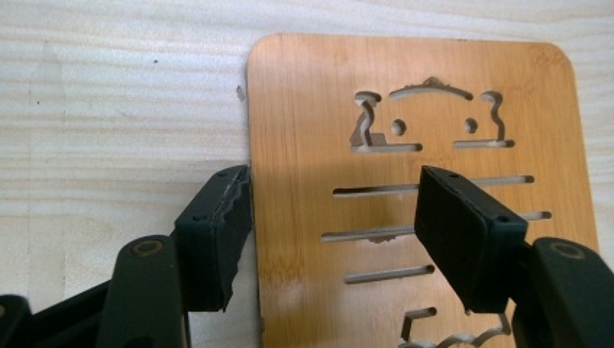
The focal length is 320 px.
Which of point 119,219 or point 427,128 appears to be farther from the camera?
point 427,128

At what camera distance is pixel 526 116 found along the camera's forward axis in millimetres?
133

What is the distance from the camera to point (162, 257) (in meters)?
0.061

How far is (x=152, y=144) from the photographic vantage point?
0.104 m

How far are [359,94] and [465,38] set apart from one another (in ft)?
0.182

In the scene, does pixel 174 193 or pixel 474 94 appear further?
pixel 474 94

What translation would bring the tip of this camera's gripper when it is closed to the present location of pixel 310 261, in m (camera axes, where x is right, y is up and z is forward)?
(-0.008, -0.023, -0.003)

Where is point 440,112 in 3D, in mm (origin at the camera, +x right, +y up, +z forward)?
(54, 25, 126)

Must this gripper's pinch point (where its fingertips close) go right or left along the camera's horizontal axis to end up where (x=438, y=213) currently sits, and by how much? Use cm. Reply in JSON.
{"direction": "right", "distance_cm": 2.5}

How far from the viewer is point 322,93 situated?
0.383ft

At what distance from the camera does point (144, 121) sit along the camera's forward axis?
104mm

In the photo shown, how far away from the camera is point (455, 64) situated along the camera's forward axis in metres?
0.129

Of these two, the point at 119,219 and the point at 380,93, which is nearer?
the point at 119,219

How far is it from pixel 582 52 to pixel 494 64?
0.049 m

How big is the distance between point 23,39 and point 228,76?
0.063 meters

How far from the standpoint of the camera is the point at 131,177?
102 mm

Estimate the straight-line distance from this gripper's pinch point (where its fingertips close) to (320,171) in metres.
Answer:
0.010

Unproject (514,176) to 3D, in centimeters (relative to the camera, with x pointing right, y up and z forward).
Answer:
(8.6, -0.1, 13.0)

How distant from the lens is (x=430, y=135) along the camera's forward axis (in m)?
0.124

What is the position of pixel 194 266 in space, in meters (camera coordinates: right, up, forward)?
(-0.024, -0.020, 0.067)

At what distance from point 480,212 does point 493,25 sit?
107 mm

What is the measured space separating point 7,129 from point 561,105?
0.209 meters

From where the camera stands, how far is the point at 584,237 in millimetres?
134

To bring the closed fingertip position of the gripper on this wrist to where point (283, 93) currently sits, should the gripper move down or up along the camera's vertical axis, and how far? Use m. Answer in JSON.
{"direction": "up", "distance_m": 0.037}

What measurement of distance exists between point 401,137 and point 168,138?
85 millimetres
